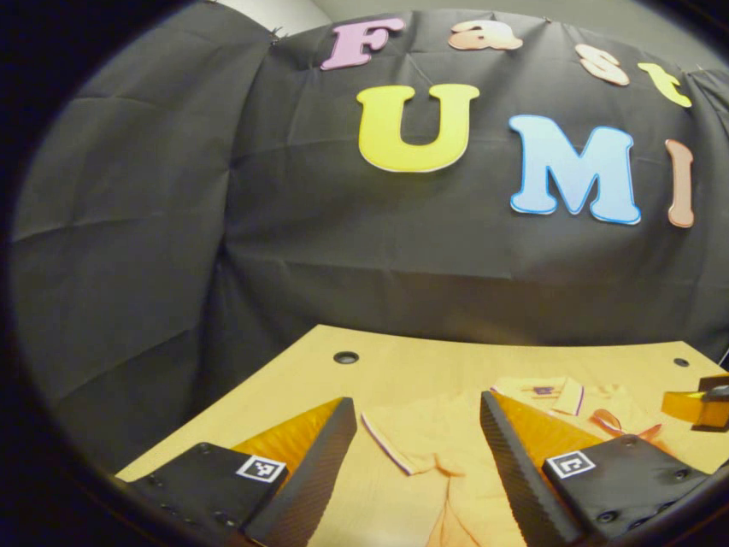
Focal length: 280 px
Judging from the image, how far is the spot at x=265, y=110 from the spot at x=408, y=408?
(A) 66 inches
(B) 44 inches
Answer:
B
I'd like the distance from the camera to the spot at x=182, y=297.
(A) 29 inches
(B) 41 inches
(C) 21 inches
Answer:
A
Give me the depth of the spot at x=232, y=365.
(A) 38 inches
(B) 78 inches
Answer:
A
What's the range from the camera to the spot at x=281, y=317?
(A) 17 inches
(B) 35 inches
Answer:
B
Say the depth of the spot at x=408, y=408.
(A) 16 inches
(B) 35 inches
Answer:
A
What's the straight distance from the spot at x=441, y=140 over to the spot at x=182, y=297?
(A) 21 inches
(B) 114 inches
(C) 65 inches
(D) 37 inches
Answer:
D
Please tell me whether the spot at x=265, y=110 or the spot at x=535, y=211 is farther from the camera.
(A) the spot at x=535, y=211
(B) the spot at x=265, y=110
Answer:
B
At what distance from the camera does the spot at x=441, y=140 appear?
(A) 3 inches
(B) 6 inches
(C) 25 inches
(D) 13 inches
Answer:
C
